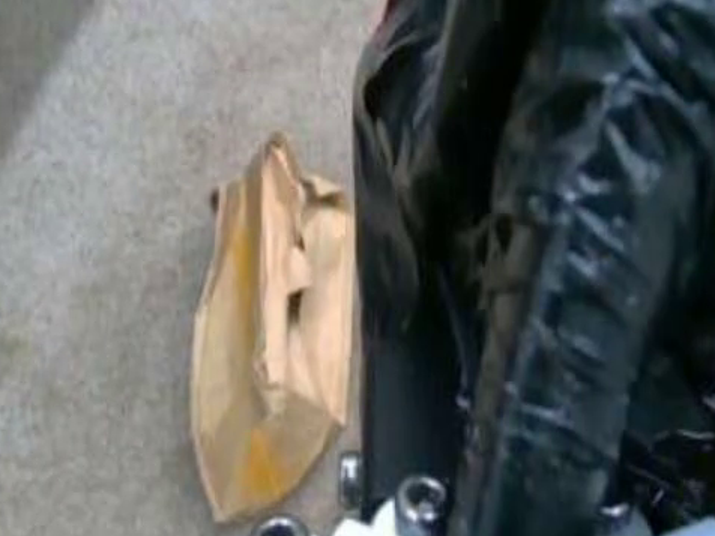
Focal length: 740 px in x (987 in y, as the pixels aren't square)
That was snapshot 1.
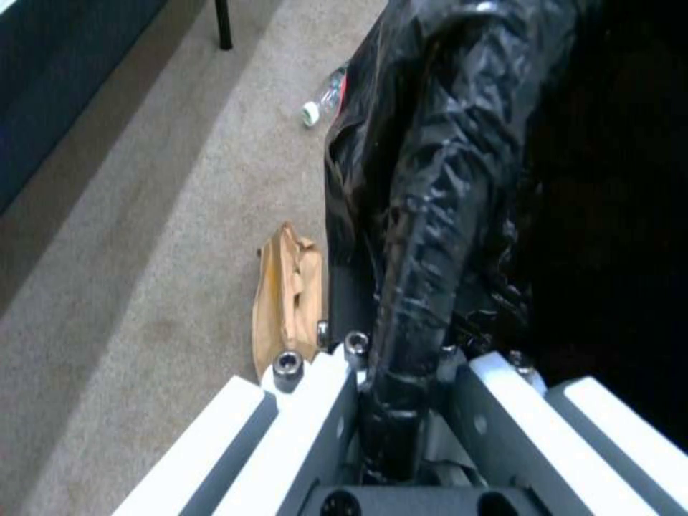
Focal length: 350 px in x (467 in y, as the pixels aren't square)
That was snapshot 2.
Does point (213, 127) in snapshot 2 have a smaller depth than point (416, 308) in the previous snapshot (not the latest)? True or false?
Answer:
false
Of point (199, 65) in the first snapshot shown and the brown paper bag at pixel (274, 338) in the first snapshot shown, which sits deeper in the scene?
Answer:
point (199, 65) in the first snapshot shown
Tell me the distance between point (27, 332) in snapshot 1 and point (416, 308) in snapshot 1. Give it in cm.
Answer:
39.7 centimetres
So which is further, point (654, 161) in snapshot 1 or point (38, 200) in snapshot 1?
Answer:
point (38, 200) in snapshot 1
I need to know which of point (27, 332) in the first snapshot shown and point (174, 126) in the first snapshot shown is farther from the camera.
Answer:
point (174, 126) in the first snapshot shown
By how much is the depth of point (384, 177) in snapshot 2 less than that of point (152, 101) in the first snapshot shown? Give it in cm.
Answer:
46.1 centimetres
